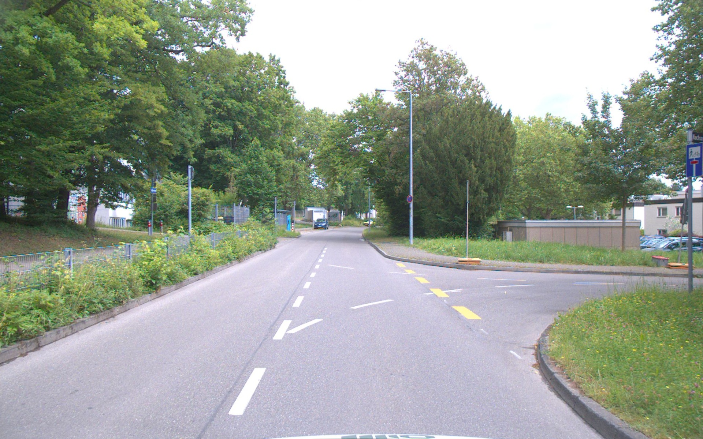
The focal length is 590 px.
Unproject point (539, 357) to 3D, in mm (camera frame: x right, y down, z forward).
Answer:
(2113, 1566, 6834)

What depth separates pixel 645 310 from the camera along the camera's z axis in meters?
8.18

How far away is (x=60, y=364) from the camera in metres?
6.30

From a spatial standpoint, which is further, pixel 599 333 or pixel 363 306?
pixel 363 306

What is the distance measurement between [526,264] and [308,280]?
1001 cm

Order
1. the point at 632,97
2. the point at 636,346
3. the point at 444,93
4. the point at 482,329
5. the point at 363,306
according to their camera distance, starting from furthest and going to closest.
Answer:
the point at 444,93, the point at 632,97, the point at 363,306, the point at 482,329, the point at 636,346

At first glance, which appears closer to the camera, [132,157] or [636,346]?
[636,346]

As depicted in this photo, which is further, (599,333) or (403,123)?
(403,123)

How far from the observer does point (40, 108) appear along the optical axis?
1888cm

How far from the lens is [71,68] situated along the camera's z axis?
53.0 feet

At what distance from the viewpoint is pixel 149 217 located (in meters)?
42.7

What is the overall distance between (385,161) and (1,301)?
43.0m

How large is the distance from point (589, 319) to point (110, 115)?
1794 cm

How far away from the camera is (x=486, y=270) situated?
837 inches

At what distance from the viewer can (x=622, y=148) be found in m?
26.7

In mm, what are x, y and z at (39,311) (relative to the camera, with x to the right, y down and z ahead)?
(-3947, 1126, 7339)

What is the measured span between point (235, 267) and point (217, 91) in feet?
161

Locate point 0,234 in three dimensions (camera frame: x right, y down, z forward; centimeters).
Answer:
(-1244, 61, 2061)

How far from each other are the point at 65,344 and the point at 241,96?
61391mm

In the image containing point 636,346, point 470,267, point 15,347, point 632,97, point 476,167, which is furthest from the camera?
point 476,167

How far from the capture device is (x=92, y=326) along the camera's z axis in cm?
839

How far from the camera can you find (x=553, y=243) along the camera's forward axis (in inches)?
1071

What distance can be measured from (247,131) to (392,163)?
25.0 meters
